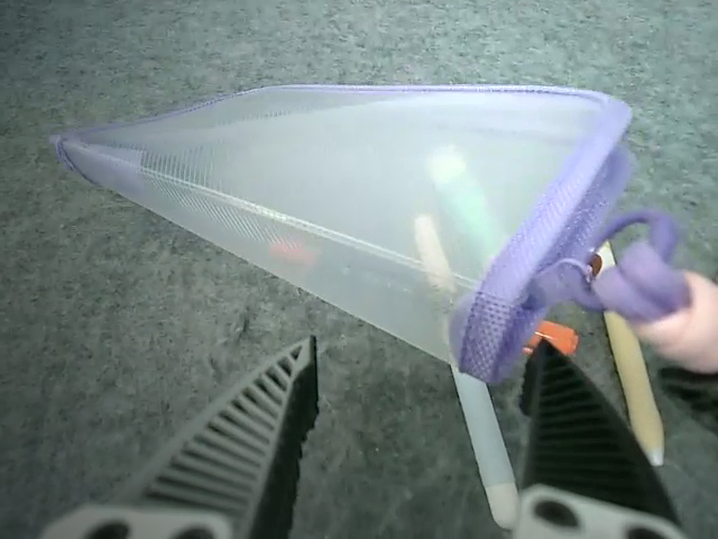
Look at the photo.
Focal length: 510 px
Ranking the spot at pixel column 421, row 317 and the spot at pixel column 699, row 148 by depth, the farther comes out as the spot at pixel column 699, row 148.
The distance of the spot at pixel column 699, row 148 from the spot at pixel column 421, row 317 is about eleven inches.
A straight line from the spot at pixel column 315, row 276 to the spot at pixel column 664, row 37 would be fifteen inches long.
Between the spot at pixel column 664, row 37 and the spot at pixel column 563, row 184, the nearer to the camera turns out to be the spot at pixel column 563, row 184.
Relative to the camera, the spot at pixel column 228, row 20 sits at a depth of fourteen inches.
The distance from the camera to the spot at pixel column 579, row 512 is three inches.
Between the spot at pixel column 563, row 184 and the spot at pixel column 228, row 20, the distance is eleven inches.
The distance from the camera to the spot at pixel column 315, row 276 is six inches.
